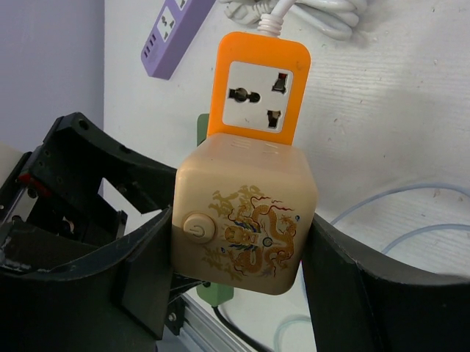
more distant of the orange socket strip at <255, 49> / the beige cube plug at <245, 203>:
orange socket strip
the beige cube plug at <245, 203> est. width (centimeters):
5.4
